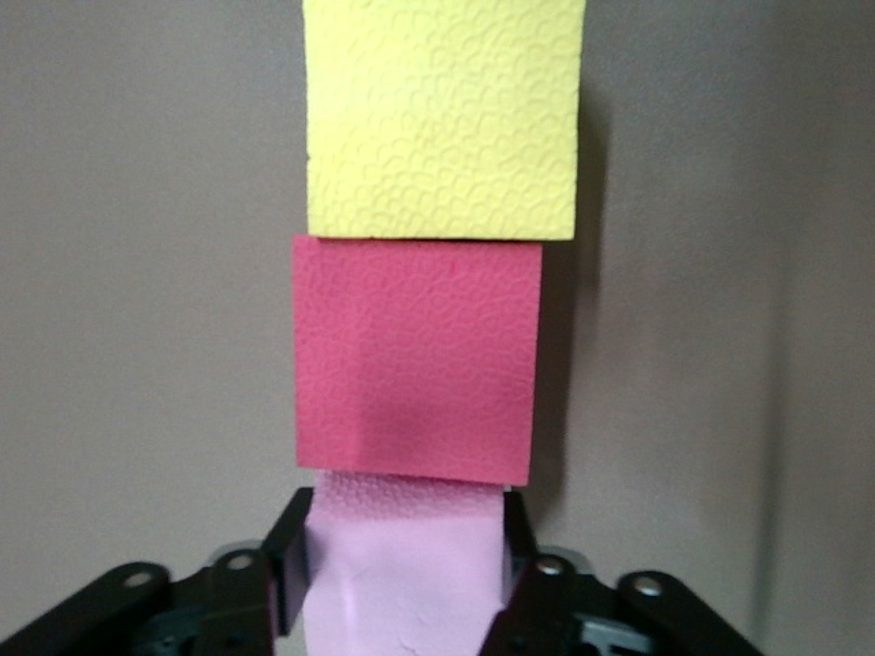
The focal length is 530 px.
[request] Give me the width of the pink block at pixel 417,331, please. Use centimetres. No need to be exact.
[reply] Around 6 centimetres.
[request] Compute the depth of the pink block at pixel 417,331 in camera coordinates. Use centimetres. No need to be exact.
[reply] Around 13 centimetres.
